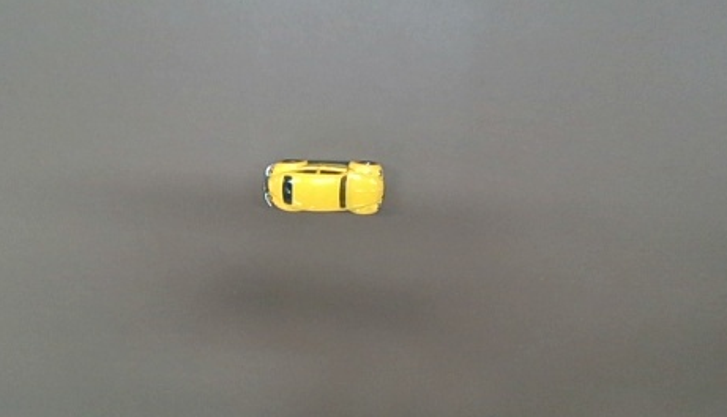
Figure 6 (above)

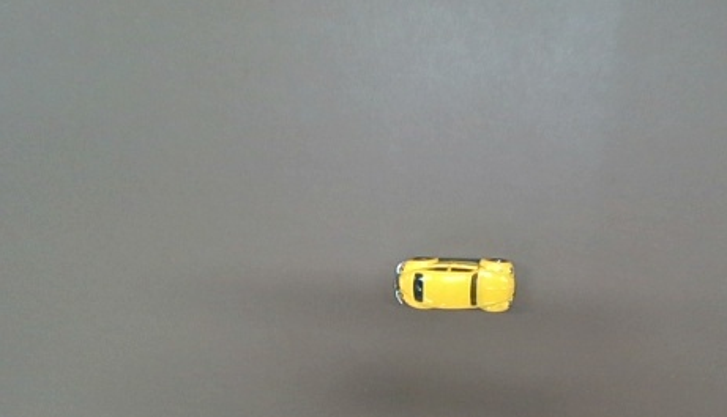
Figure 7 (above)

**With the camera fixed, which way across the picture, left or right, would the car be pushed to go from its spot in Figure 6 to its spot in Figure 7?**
right

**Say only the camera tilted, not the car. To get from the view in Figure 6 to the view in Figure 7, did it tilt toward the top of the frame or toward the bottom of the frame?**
toward the top of the frame

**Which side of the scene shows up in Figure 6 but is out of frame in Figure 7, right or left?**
right

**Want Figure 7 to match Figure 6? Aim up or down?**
down

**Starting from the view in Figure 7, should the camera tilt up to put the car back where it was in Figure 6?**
no

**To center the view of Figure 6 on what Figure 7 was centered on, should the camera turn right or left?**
left

